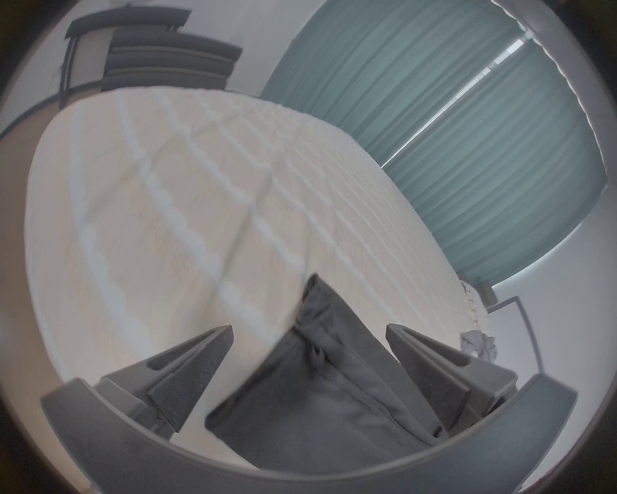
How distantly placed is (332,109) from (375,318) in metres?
1.834

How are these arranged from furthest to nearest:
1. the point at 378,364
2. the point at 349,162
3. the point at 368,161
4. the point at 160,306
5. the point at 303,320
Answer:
the point at 368,161, the point at 349,162, the point at 378,364, the point at 303,320, the point at 160,306

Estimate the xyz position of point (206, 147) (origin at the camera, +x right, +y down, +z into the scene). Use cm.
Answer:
(-14.4, -14.2, 19.1)

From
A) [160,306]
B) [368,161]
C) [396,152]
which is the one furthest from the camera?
[396,152]

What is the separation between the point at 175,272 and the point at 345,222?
26.5cm

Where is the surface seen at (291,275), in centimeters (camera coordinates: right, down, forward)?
(-1.7, 2.9, 17.4)

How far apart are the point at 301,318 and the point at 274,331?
0.028 meters

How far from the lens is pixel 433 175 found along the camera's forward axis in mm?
1141

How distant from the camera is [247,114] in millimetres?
307

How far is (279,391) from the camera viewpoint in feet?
0.328

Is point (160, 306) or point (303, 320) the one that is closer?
point (160, 306)

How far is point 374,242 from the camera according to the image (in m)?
0.331

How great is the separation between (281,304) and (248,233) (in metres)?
0.078

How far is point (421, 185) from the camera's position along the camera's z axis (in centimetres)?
123.5

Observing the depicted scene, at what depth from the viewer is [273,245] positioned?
0.179 metres

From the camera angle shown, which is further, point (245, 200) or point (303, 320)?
point (245, 200)

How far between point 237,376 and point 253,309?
0.181 feet

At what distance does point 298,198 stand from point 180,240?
0.173 metres

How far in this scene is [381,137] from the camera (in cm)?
124.3

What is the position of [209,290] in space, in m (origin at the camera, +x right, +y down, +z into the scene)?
(-0.076, 0.034, 0.115)

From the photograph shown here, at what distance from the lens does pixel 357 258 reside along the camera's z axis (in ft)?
0.867

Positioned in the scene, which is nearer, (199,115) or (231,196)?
(231,196)

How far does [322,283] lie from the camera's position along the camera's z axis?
0.613ft
